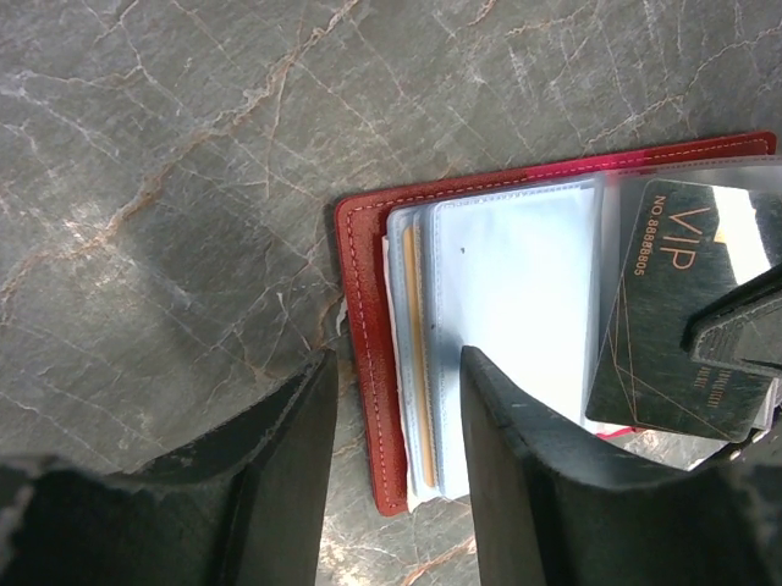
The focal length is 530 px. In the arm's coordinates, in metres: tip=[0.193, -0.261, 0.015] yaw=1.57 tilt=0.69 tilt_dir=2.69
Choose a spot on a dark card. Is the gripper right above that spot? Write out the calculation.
Dark card: pixel (716, 232)
Where the gripper would land: (396, 360)
Error right in the picture ≈ 0.094 m
Error up in the picture ≈ 0.033 m
Picture right, in the arm's axes = (cos(yaw), sin(yaw)) = (cos(1.57), sin(1.57)) = (0.001, 1.000)
Picture up, in the arm's axes = (-sin(yaw), cos(yaw)) = (-1.000, 0.001)
Move = error right × picture right + error up × picture up = 0.094 × (0.001, 1.000) + 0.033 × (-1.000, 0.001) = (-0.033, 0.094) m
Target = tip + move = (0.193, -0.261) + (-0.033, 0.094) = (0.160, -0.167) m
Length of the move = √((-0.033)² + 0.094²) = 0.100 m
Lined up (within 0.02 m)? 0.100 ≥ 0.02, so no
